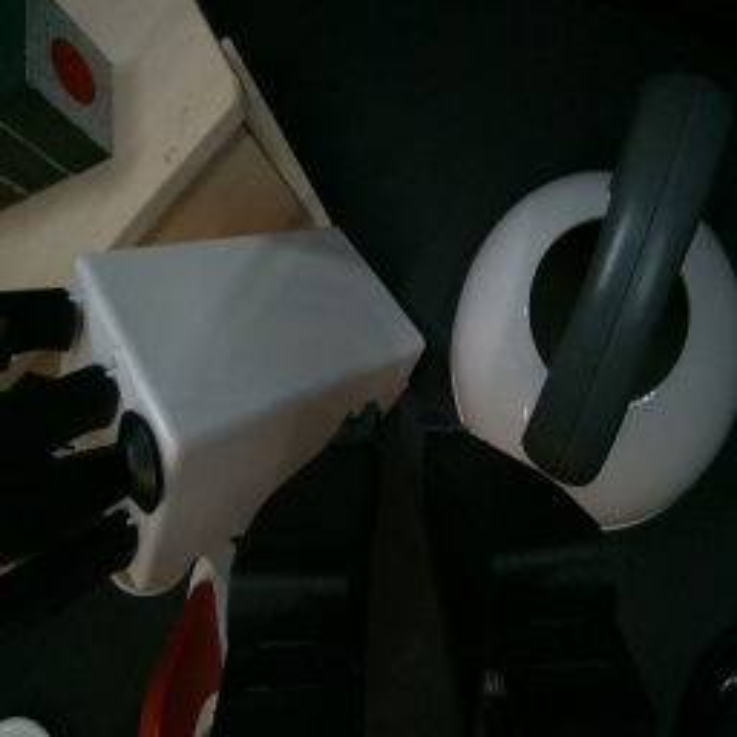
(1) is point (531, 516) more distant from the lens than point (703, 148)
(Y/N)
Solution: N
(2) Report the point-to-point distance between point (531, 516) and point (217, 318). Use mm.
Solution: about 115 mm
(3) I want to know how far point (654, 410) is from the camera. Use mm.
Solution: about 157 mm
